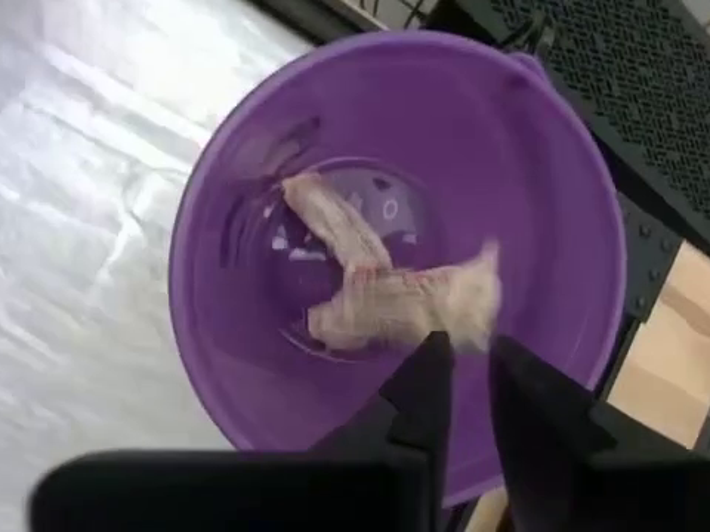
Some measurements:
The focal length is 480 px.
After a 0.3 m push forward along its pointing axis, is the end effector still shy of the deep purple bucket located at column 395, row 235?
[A] No
[B] Yes

A

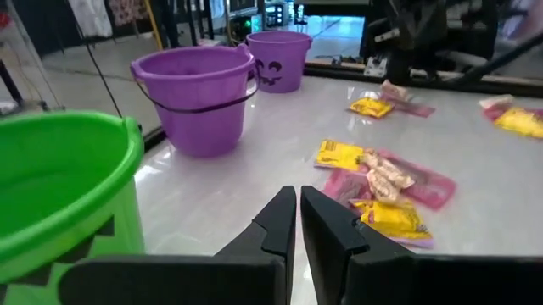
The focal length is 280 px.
After a 0.3 m push forward along its pointing axis, is the end effector still shy of the green bucket located at column 58, row 186?
[A] Yes
[B] No

B

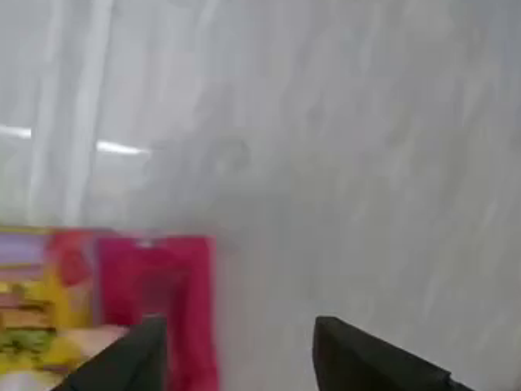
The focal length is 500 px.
After a 0.2 m push forward along its pointing axis, is the end effector still shy of the yellow packet located at column 14, row 302?
[A] Yes
[B] No

B

